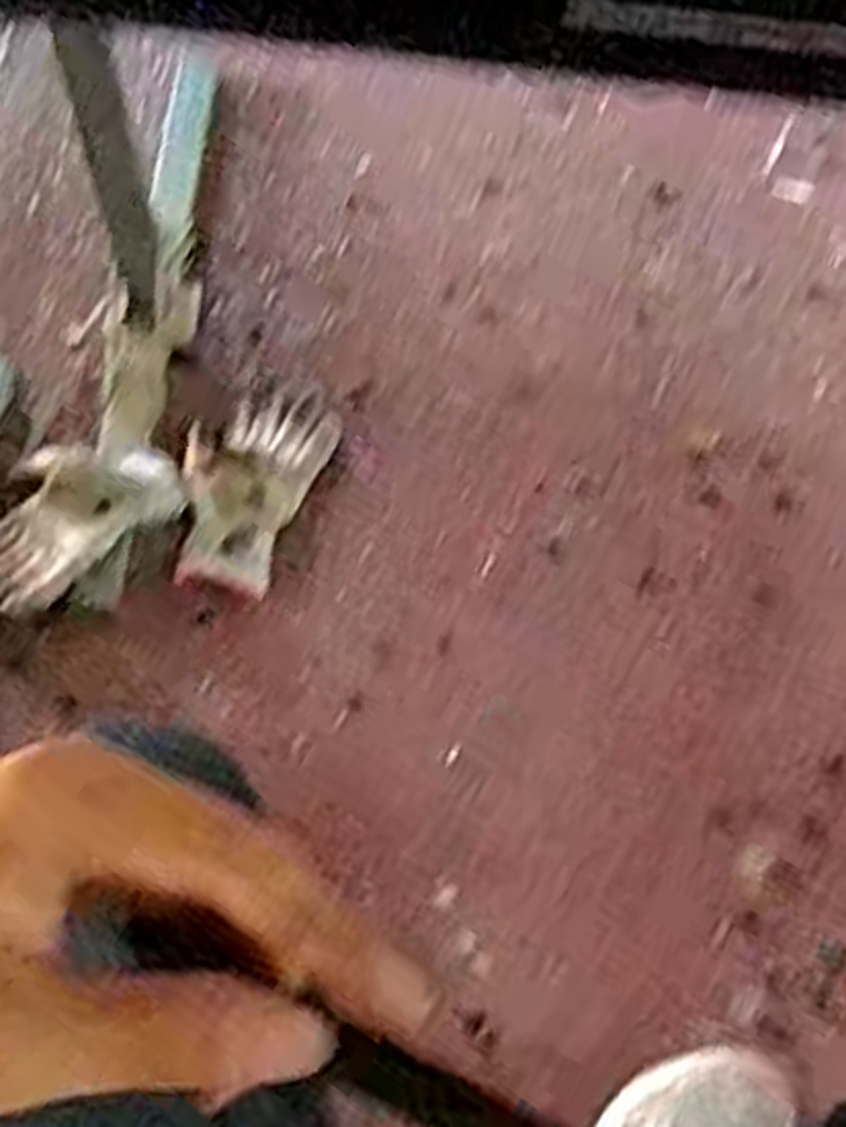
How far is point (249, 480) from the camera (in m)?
1.17
